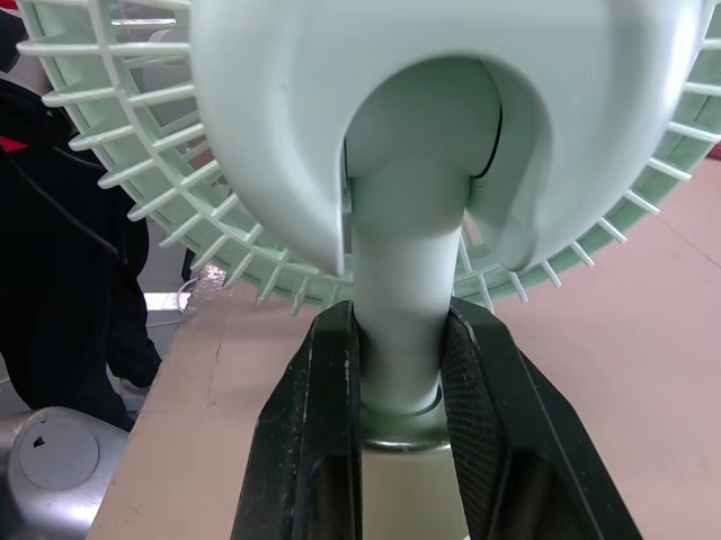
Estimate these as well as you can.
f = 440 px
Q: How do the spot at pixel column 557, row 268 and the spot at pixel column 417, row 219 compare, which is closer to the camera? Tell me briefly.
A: the spot at pixel column 417, row 219
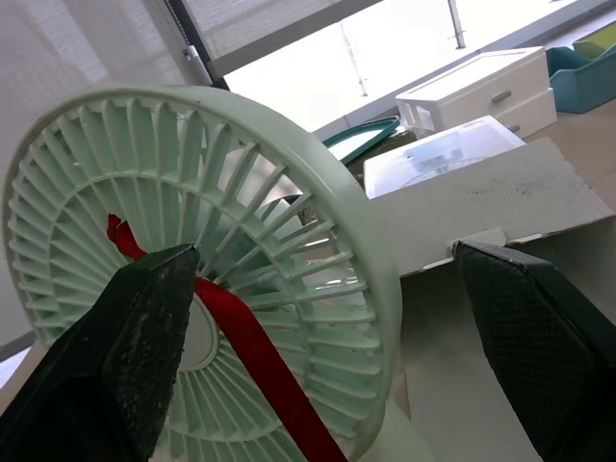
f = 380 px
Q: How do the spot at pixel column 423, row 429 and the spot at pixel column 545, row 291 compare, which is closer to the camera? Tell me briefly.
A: the spot at pixel column 545, row 291
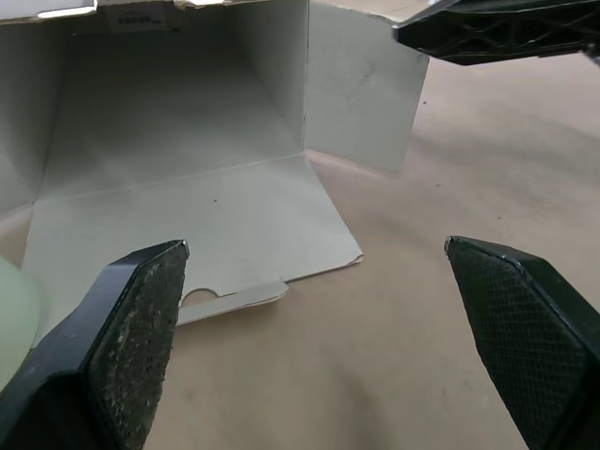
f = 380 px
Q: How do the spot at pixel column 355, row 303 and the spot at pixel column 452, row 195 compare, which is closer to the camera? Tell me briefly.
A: the spot at pixel column 355, row 303
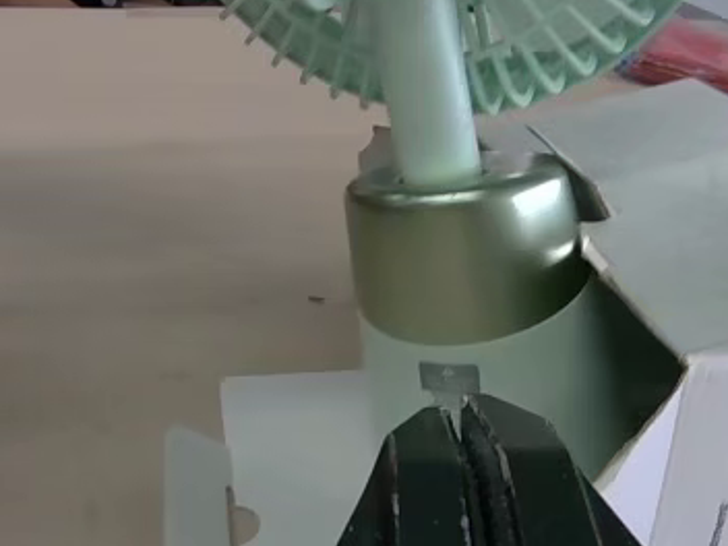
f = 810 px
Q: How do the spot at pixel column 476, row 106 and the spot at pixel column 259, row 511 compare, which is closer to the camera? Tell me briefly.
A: the spot at pixel column 476, row 106
